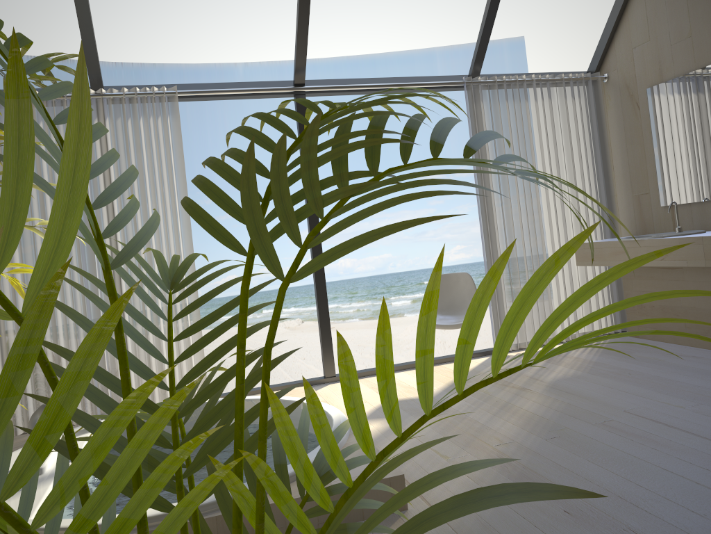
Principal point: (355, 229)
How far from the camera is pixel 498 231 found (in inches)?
183

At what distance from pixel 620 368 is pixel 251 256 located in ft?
12.2

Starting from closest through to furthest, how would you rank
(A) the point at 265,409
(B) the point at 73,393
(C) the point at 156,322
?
1. (B) the point at 73,393
2. (A) the point at 265,409
3. (C) the point at 156,322

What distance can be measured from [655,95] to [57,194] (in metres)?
4.75

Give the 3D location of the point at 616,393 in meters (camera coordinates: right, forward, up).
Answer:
(1.40, 3.29, -0.87)

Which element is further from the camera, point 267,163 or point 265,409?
point 267,163

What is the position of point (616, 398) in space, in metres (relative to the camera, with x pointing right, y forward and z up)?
(1.37, 3.21, -0.88)

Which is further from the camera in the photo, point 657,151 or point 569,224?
point 569,224

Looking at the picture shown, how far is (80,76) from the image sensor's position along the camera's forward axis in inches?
15.3

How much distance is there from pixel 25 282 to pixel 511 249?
3908mm

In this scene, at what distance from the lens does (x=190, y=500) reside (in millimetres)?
452

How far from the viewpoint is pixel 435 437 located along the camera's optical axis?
2.91 metres

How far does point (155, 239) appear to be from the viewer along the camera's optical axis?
3.99m

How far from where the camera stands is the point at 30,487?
23.5 inches

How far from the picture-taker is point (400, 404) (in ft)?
11.7

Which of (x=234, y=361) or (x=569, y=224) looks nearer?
(x=569, y=224)

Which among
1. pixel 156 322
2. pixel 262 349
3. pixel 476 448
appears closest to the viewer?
pixel 262 349

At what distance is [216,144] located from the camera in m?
14.3

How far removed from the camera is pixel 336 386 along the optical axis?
13.8ft

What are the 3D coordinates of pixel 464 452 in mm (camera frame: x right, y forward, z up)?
(472, 2651, -960)

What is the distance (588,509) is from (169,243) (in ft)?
9.42

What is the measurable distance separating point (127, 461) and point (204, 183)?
14.1 inches

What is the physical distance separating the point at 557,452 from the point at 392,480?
2.67 feet
